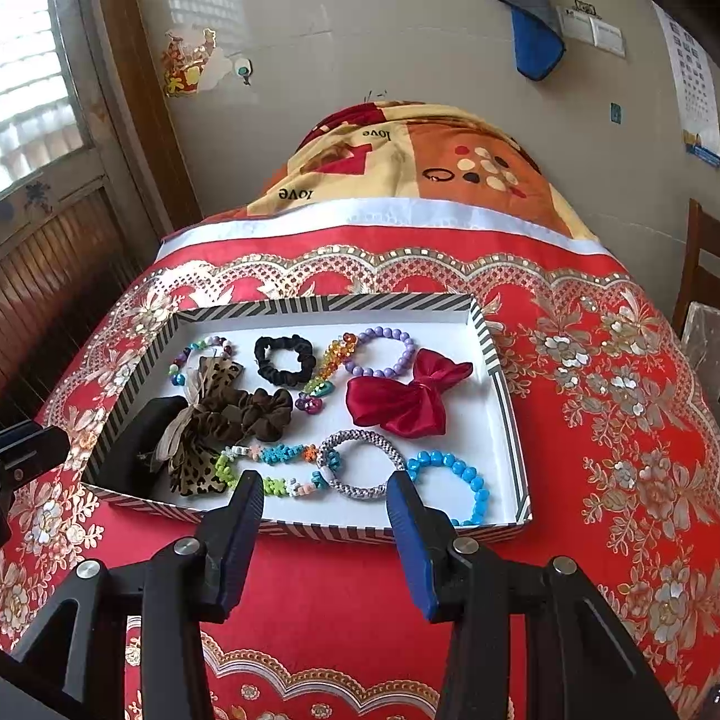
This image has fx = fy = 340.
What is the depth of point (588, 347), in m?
0.277
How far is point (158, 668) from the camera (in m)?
0.040
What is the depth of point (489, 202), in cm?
37.0
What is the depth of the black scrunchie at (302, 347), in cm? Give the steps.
True size ≈ 5.7 cm
Opposite edges: (257, 364), (316, 359)
Size in pixels = √((316 − 257)² + (364 − 359)²) = 59 px
Distance from the camera = focal length × true size / size in pixels = 340 × 5.7 / 59 = 32.8 cm
